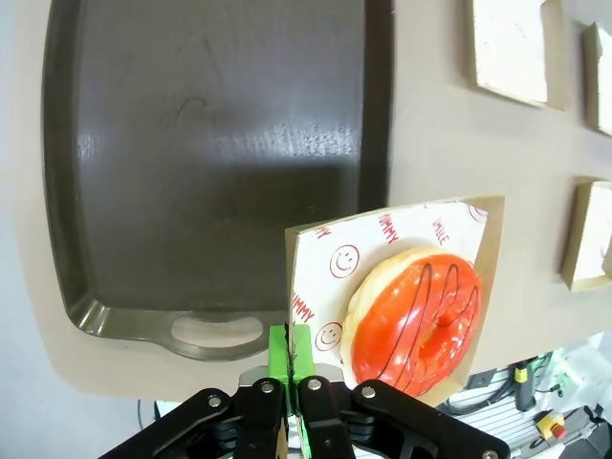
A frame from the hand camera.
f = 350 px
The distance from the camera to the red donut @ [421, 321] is 15.9 cm.
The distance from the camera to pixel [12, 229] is 25.9 cm.
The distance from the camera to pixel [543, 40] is 27.6 cm.
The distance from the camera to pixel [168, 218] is 28.0 cm.
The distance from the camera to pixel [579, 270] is 38.2 cm.
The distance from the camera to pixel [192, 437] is 8.0 cm.
